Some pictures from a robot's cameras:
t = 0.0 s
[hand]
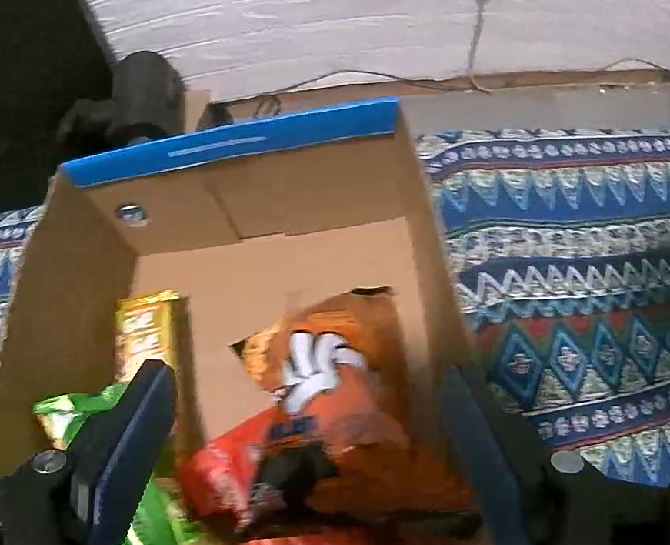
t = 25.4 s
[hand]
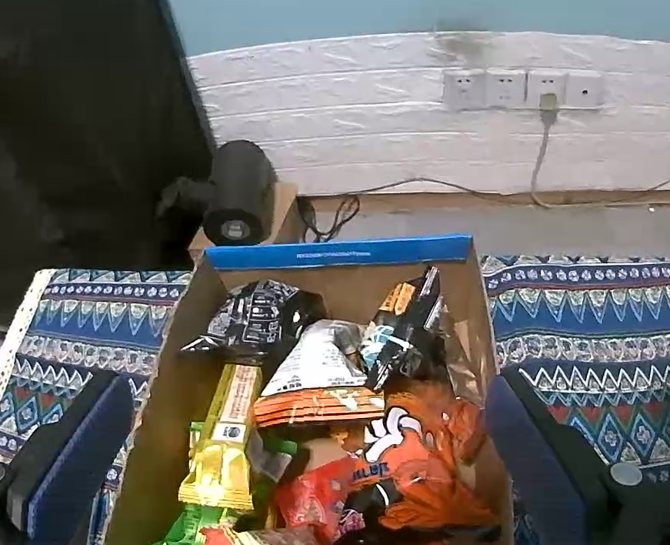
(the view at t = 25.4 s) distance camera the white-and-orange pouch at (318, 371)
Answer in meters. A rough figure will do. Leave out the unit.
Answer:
0.31
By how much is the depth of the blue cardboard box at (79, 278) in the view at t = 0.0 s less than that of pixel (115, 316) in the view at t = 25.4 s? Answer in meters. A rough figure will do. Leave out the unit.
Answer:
0.20
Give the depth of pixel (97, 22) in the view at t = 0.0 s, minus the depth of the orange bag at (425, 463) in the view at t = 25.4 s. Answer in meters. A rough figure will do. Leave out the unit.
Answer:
0.47
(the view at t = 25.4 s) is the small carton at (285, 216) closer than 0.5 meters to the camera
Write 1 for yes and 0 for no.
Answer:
0
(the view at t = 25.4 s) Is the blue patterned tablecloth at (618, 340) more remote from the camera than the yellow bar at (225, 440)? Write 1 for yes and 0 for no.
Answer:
1
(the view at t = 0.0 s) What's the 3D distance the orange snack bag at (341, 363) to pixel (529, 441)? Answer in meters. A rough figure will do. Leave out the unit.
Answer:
0.13
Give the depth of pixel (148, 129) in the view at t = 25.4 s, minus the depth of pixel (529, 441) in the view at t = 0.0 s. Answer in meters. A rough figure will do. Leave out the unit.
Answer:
0.66
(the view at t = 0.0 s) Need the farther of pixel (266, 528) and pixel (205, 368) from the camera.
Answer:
pixel (205, 368)
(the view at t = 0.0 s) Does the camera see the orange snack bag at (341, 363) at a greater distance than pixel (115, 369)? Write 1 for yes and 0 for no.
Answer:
0
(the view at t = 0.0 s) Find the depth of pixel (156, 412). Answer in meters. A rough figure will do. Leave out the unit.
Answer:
0.10
